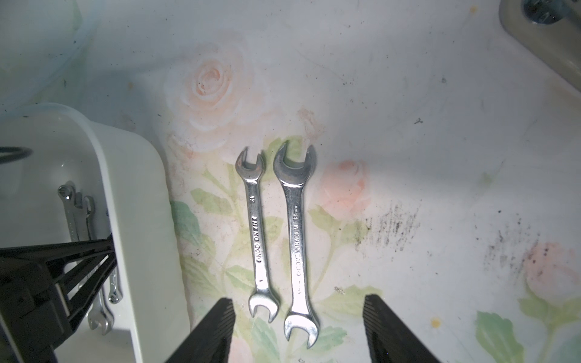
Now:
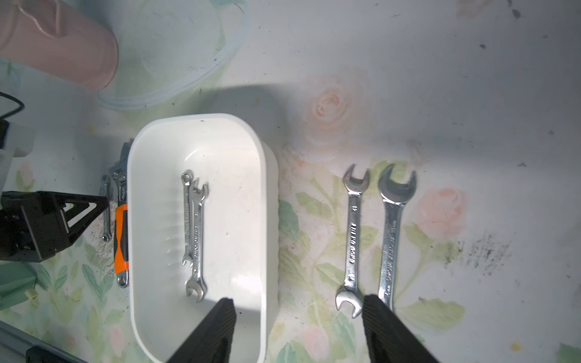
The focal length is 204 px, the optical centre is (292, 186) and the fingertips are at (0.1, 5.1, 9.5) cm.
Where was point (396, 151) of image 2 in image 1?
[288, 125]
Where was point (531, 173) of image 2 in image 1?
[428, 131]
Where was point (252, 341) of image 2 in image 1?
out of view
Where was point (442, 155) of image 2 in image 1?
[336, 123]
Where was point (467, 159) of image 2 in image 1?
[362, 123]
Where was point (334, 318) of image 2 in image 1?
[253, 325]
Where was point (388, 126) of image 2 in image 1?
[275, 96]
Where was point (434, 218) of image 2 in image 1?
[338, 197]
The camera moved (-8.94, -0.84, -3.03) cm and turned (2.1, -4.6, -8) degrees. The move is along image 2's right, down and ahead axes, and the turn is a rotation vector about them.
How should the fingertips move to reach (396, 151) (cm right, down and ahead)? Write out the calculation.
In image 1: (288, 125)
Lens distortion: small
Corrected for the turn = (288, 125) rotated by (-2.1, 4.6, 8) degrees = (312, 134)
Disparity in x = 312 - 396 = -84 px
Pixels from centre = 312 - 292 = 20 px
Depth = (focal length * move right - pixels from centre * move ahead) / disparity = (204 * (-8.94) - 20 * (-3.03)) / (-84) = (-1823.76 - (-60.6)) / (-84) = -1763.16 / (-84) = 21.0 cm
Right of the camera: about 10.7 cm
Down from the camera: about -3.4 cm
Offset = (right, down, depth) - fingertips = (10.7, -3.4, 21.0) - (0.1, 5.1, 9.5) = (10.6, -8.5, 11.5) cm
Between the fingers? no
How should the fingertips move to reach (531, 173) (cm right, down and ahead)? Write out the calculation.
In image 1: (428, 131)
Lens distortion: small
Corrected for the turn = (428, 131) rotated by (-2.1, 4.6, 8) degrees = (458, 157)
Disparity in x = 458 - 531 = -73 px
Pixels from centre = 458 - 292 = 166 px
Depth = (focal length * move right - pixels from centre * move ahead) / disparity = (204 * (-8.94) - 166 * (-3.03)) / (-73) = (-1823.76 - (-502.98)) / (-73) = -1320.78 / (-73) = 18.1 cm
Right of the camera = (x - centre x) * depth / focal length = (531 - 292) * 18.1 / 204 = 21.2 cm
Down from the camera = (y - centre y) * depth / focal length = (173 - 186) * 18.1 / 204 = -1.2 cm
Offset = (right, down, depth) - fingertips = (21.2, -1.2, 18.1) - (0.1, 5.1, 9.5) = (21.1, -6.3, 8.6) cm
Between the fingers? no
